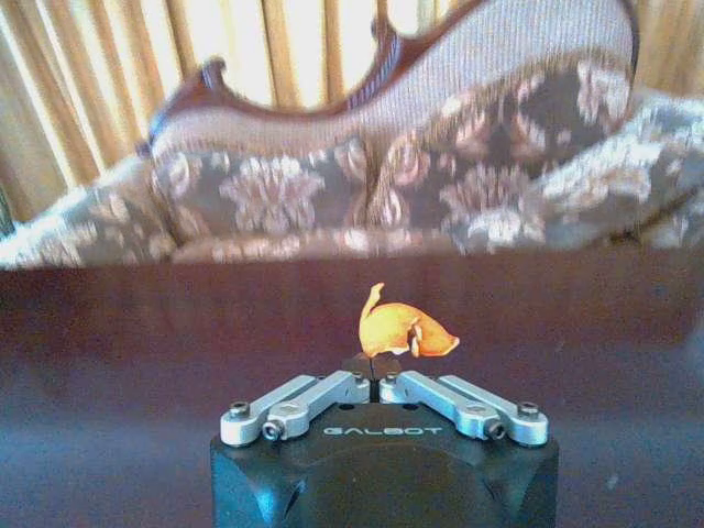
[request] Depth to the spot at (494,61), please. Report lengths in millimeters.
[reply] 1301 mm
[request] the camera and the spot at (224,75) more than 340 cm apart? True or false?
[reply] False
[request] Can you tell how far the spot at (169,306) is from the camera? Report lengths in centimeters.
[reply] 36.9 cm
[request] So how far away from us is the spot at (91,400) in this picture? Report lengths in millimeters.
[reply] 285 mm
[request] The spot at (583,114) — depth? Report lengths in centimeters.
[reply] 116.0 cm
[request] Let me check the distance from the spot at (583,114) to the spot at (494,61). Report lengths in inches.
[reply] 12.7 in
